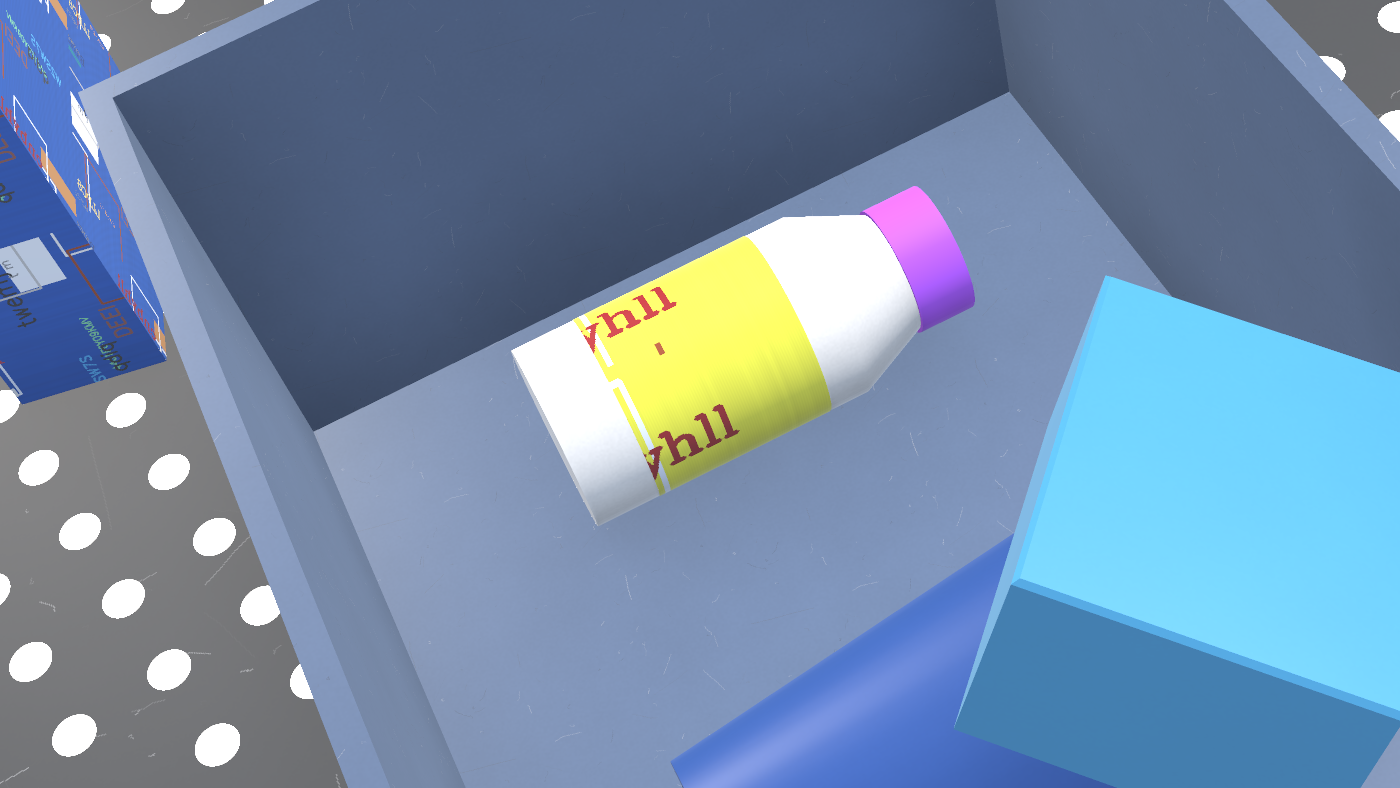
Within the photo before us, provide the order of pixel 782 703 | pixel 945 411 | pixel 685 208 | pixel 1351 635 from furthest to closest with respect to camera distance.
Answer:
pixel 685 208 → pixel 945 411 → pixel 782 703 → pixel 1351 635

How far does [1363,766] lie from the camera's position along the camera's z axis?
337 millimetres

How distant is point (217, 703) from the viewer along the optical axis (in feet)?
1.694

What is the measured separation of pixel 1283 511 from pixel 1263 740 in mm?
35

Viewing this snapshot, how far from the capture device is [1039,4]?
514 millimetres

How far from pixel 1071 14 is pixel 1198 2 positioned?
0.073m

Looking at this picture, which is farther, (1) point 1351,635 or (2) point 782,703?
(2) point 782,703

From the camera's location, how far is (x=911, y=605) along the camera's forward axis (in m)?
0.421

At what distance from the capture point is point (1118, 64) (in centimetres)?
48.3

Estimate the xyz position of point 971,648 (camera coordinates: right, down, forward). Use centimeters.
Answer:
(4.7, 4.4, 40.1)

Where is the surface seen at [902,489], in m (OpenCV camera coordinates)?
(0.044, 0.021, 0.508)

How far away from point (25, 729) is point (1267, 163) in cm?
29.8

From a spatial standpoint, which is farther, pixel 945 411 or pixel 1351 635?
pixel 945 411

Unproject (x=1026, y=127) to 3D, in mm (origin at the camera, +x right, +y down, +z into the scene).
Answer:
(79, -64, 561)

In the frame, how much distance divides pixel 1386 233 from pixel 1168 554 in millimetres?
86

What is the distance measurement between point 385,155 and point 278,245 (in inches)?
1.23

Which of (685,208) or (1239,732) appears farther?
(685,208)

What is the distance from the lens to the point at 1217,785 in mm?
351

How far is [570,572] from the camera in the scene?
51.3cm

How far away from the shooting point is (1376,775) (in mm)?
446

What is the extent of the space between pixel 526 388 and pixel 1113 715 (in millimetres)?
229

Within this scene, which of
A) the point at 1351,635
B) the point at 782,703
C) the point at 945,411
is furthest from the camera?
the point at 945,411

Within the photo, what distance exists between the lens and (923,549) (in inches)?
19.58
